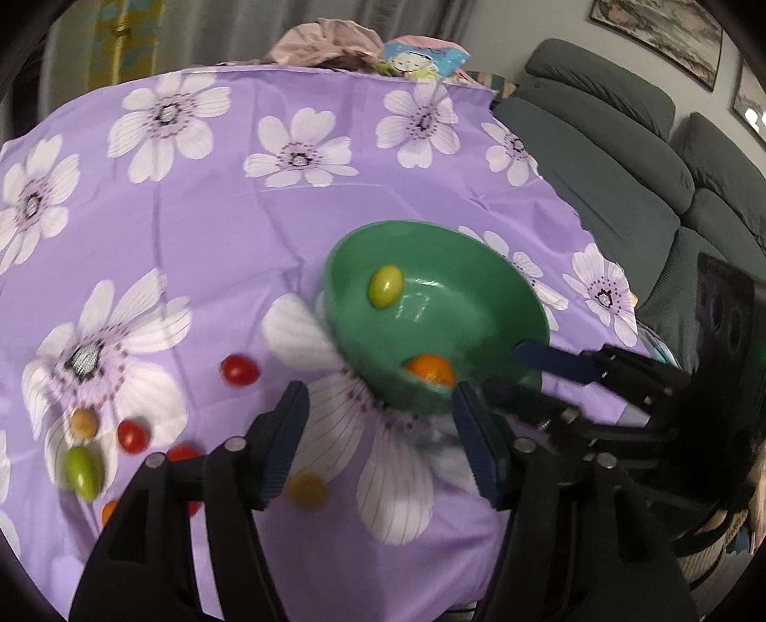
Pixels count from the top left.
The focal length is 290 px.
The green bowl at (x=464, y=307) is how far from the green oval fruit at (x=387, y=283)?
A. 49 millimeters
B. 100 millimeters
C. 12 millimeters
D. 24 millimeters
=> B
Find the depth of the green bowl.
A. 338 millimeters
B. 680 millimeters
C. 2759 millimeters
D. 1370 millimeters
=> A
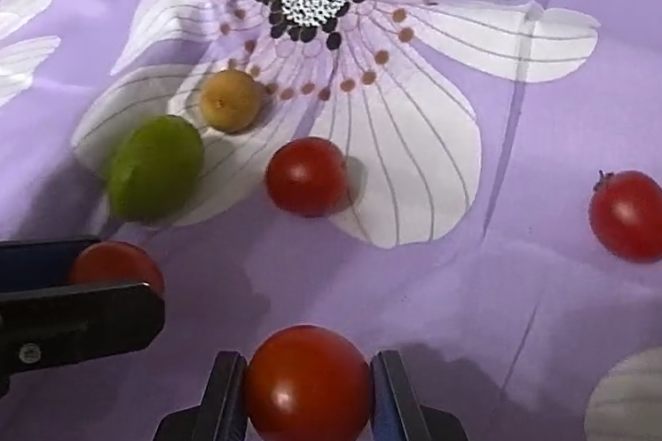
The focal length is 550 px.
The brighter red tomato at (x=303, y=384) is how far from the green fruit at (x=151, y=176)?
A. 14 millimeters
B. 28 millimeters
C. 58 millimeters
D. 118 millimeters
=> D
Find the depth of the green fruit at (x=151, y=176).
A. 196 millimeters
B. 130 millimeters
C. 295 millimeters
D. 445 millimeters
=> A
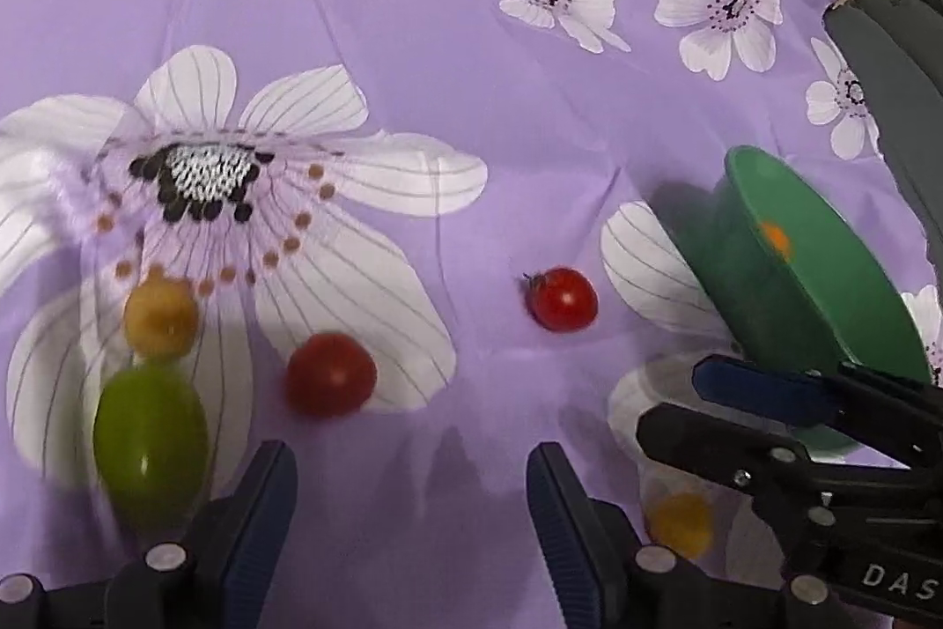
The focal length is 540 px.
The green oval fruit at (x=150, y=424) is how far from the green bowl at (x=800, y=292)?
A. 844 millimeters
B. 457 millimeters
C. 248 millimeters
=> C
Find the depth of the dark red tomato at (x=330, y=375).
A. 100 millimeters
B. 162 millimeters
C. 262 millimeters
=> B
